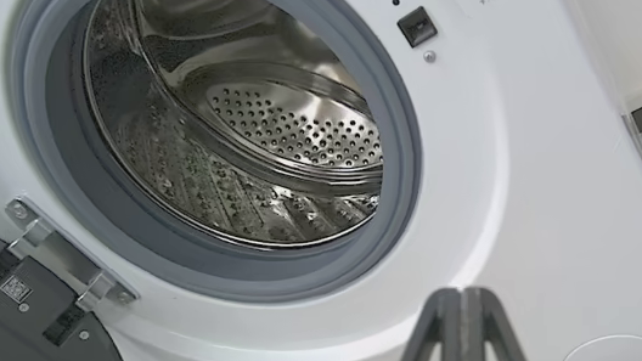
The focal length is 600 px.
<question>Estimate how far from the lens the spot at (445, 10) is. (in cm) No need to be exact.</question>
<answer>43</answer>
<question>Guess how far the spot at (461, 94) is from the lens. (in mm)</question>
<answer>461</answer>
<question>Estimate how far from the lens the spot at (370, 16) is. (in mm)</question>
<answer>453</answer>
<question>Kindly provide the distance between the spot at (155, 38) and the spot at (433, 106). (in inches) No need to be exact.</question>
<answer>23</answer>
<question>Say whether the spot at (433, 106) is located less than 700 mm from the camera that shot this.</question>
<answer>yes</answer>
